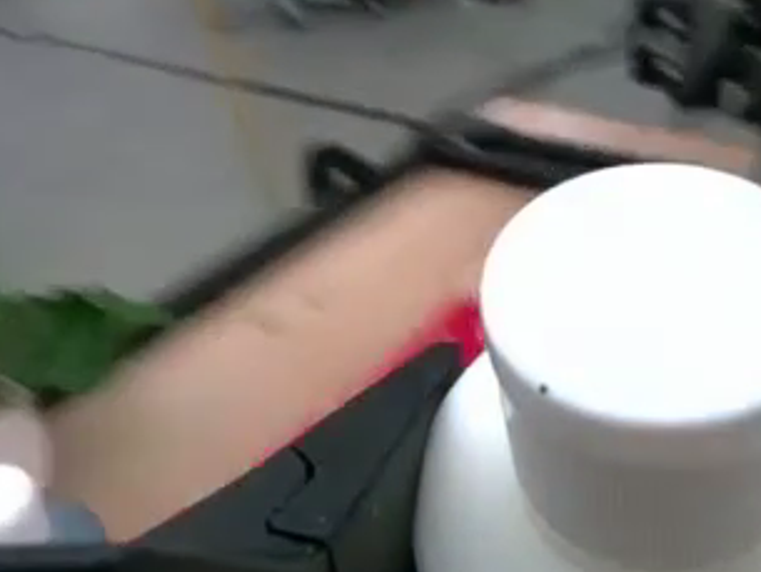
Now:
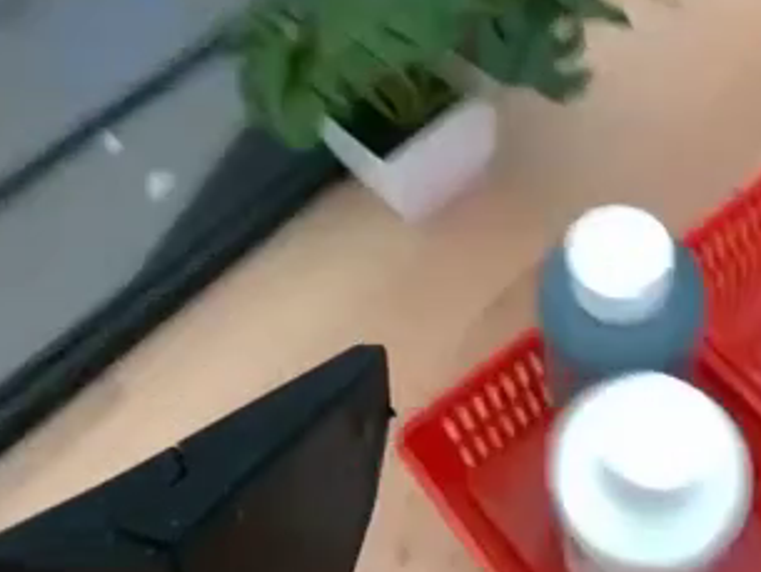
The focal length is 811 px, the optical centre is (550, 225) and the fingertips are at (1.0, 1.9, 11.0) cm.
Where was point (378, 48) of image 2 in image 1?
out of view
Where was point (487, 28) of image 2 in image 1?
[10, 334]
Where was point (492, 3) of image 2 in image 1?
[16, 312]
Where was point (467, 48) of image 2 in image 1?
out of view
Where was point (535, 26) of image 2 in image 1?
[65, 330]
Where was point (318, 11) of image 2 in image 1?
out of view
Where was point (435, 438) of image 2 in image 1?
out of view
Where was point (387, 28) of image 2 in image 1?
out of view
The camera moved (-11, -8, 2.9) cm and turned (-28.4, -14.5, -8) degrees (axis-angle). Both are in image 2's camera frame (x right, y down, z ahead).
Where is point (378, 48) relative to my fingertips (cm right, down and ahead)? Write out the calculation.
In image 1: out of view, so can't triangulate
Depth ≈ 30.9 cm
Right of the camera = (x - centre x) × depth / focal length = (378 - 550) × 30.9 / 811 = -6.6 cm
Down from the camera = (y - centre y) × depth / focal length = (48 - 225) × 30.9 / 811 = -6.7 cm
From the fingertips = (right, down, depth) - fingertips = (-6.6, -6.7, 30.9) - (1.0, 1.9, 11.0) = (-7.6, -8.6, 19.9) cm
Between the fingers? no
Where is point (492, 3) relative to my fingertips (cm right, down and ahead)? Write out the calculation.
In image 1: (16, 312)
Lens distortion: small
With the camera's turn undone = (16, 312) rotated by (28.4, 14.5, 8) degrees = (264, -155)
Parallax in x = 264 - 492 = -228 px
Pixels from centre = 264 - 550 = -286 px
Depth = (focal length × move right - pixels from centre × move ahead) / parallax = (811 × (-11) - (-286) × 2.9) / (-228) = (-8921 - (-829.4)) / (-228) = -8091.6 / (-228) = 35.5 cm
Right of the camera = (x - centre x) × depth / focal length = (492 - 550) × 35.5 / 811 = -2.5 cm
Down from the camera = (y - centre y) × depth / focal length = (3 - 225) × 35.5 / 811 = -9.7 cm
From the fingertips = (right, down, depth) - fingertips = (-2.5, -9.7, 35.5) - (1.0, 1.9, 11.0) = (-3.5, -11.6, 24.5) cm
Between the fingers? no
